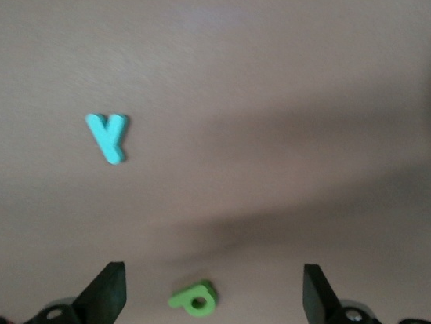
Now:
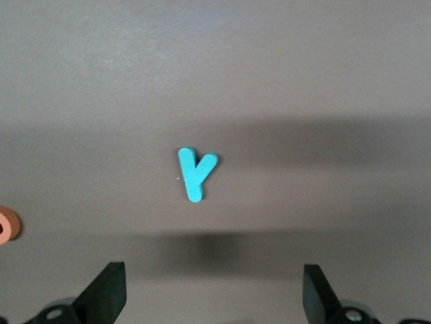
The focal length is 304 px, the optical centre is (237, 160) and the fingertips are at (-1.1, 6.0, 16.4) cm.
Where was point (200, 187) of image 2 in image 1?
[116, 149]
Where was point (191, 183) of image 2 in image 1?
[105, 145]
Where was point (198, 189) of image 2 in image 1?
[114, 150]
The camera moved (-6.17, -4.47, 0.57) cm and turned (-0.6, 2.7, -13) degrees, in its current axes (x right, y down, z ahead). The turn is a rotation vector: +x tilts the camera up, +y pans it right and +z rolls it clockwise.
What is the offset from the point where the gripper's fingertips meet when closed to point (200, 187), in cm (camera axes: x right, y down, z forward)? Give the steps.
In image 1: (116, 149)
Lens distortion: small
With the camera's turn undone = (116, 149) rotated by (0.6, -2.7, 13) degrees = (105, 116)
Shift in x = 105 - 200 = -95 px
Pixels from centre = 105 - 237 = -132 px
Depth = (focal length × move right - pixels from centre × move ahead) / shift = (304 × (-6.17) - (-132) × 0.57) / (-95) = (-1875.68 - (-75.24)) / (-95) = -1800.44 / (-95) = 19.0 cm
Right of the camera = (x - centre x) × depth / focal length = (200 - 237) × 19.0 / 304 = -2.3 cm
Down from the camera = (y - centre y) × depth / focal length = (187 - 160) × 19.0 / 304 = 1.7 cm
Offset = (right, down, depth) - fingertips = (-2.3, 1.7, 19.0) - (-1.1, 6.0, 16.4) = (-1.2, -4.3, 2.6) cm
If I closed now, would that point be between the fingertips? no
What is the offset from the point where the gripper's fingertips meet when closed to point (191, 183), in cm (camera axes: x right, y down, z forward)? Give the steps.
In image 1: (105, 145)
Lens distortion: small
With the camera's turn undone = (105, 145) rotated by (0.6, -2.7, 13) degrees = (95, 110)
Shift in x = 95 - 191 = -96 px
Pixels from centre = 95 - 237 = -142 px
Depth = (focal length × move right - pixels from centre × move ahead) / shift = (304 × (-6.17) - (-142) × 0.57) / (-96) = (-1875.68 - (-80.94)) / (-96) = -1794.74 / (-96) = 18.7 cm
Right of the camera = (x - centre x) × depth / focal length = (191 - 237) × 18.7 / 304 = -2.8 cm
Down from the camera = (y - centre y) × depth / focal length = (183 - 160) × 18.7 / 304 = 1.4 cm
Offset = (right, down, depth) - fingertips = (-2.8, 1.4, 18.7) - (-1.1, 6.0, 16.4) = (-1.7, -4.6, 2.3) cm
If I closed now, would that point be between the fingertips? no
